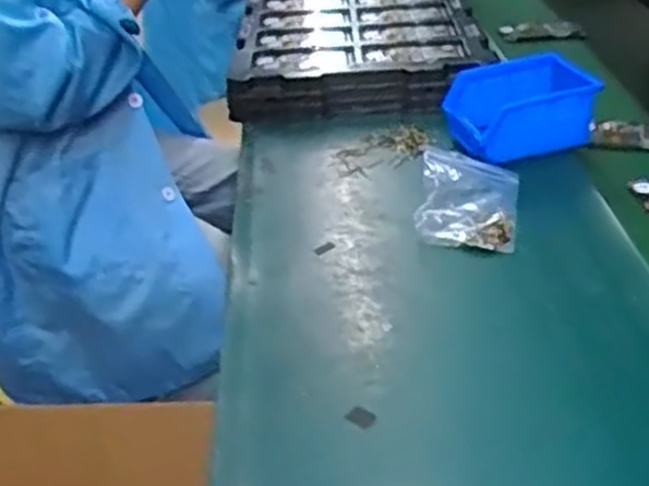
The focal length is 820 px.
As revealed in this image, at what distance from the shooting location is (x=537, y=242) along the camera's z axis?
0.735 metres

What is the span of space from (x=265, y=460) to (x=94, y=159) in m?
0.643

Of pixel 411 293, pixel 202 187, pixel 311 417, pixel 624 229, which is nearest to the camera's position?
pixel 311 417

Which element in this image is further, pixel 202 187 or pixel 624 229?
pixel 202 187

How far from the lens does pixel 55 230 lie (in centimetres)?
108.4

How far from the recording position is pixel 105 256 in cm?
109.8

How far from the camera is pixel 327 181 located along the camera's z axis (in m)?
0.856

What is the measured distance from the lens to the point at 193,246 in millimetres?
1154

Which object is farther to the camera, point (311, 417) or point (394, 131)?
point (394, 131)

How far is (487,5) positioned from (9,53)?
86.7cm

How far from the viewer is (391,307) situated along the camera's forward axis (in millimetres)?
670

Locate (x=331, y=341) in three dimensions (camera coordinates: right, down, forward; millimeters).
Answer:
(5, 76, 631)

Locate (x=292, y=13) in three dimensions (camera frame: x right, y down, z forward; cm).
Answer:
(-4.6, -33.7, 120.6)

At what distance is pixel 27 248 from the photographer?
1.097m

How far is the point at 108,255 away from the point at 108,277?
0.030 m

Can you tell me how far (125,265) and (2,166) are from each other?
0.647ft

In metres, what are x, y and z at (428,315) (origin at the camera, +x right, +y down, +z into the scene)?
(0.083, 0.058, 0.654)

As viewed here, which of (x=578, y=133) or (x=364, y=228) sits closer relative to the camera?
(x=364, y=228)

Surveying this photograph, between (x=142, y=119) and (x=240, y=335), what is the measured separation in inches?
23.00

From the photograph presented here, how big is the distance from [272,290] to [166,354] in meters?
0.512

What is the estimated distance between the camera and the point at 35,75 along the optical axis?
96.1 cm

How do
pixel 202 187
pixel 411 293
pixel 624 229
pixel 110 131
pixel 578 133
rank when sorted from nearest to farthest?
pixel 411 293 < pixel 624 229 < pixel 578 133 < pixel 110 131 < pixel 202 187

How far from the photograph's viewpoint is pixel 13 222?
108.5 centimetres
